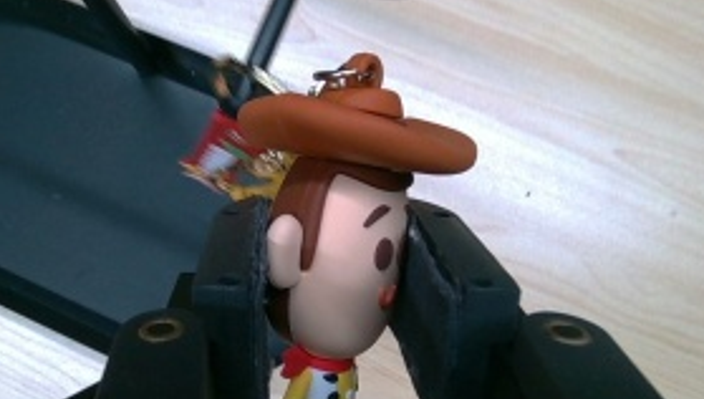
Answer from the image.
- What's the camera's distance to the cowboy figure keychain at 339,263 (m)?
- 0.089 meters.
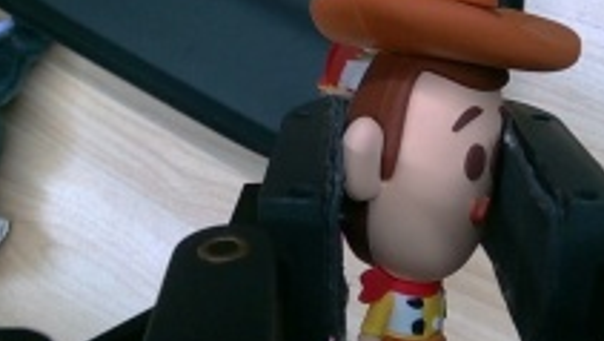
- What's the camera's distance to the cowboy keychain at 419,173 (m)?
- 0.088 meters.
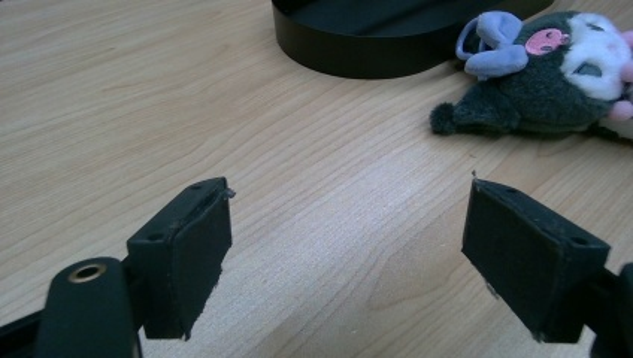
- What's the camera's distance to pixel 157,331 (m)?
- 0.069 meters.
